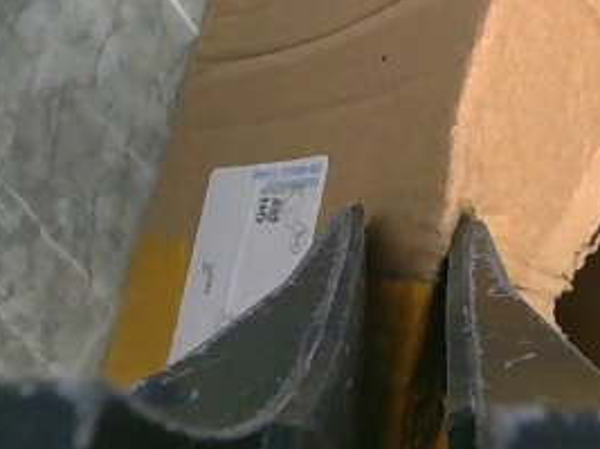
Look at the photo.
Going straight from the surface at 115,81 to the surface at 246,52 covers 2.6 inches.
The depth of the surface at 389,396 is 5.2 inches.
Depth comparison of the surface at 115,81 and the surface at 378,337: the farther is the surface at 115,81.
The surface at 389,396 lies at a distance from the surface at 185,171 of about 5.1 inches.
